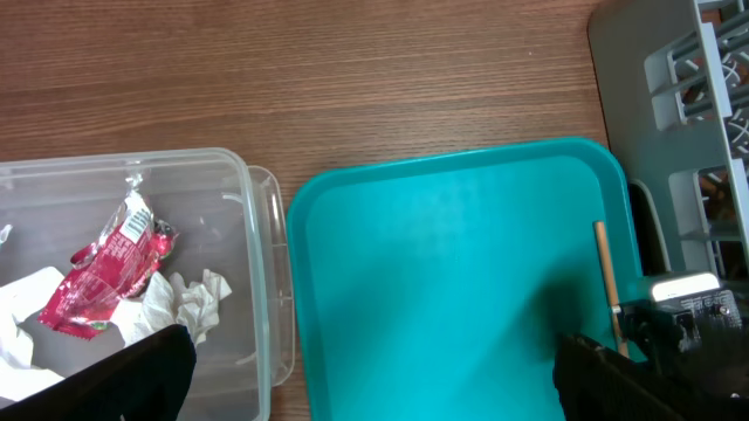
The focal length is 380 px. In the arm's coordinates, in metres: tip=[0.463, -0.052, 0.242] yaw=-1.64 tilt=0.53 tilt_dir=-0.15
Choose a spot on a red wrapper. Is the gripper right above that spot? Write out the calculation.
Red wrapper: at (115, 264)
Going straight down, the gripper lands at: (359, 269)
Error right in the picture ≈ -0.194 m
Error up in the picture ≈ 0.004 m
Picture right, in the arm's axes = (cos(yaw), sin(yaw)) = (cos(-1.64), sin(-1.64)) = (-0.069, -0.998)
Picture up, in the arm's axes = (-sin(yaw), cos(yaw)) = (0.998, -0.069)
Move = error right × picture right + error up × picture up = -0.194 × (-0.069, -0.998) + 0.004 × (0.998, -0.069) = (0.017, 0.193) m
Goal = tip + move = (0.463, -0.052) + (0.017, 0.193) = (0.480, 0.141) m
Distance to move = √(0.017² + 0.193²) = 0.194 m
Lined up (within 0.02 m)? 0.194 ≥ 0.02, so no
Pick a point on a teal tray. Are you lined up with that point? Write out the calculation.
Teal tray: at (446, 264)
Going straight down, the gripper lands at: (359, 269)
Error right in the picture ≈ 0.077 m
Error up in the picture ≈ 0.005 m
Picture right, in the arm's axes = (cos(yaw), sin(yaw)) = (cos(-1.64), sin(-1.64)) = (-0.069, -0.998)
Picture up, in the arm's axes = (-sin(yaw), cos(yaw)) = (0.998, -0.069)
Move = error right × picture right + error up × picture up = 0.077 × (-0.069, -0.998) + 0.005 × (0.998, -0.069) = (0.000, -0.077) m
Goal = tip + move = (0.463, -0.052) + (0.000, -0.077) = (0.463, -0.129) m
Distance to move = √(0.000² + (-0.077)²) = 0.077 m
Lined up (within 0.02 m)? 0.077 ≥ 0.02, so no
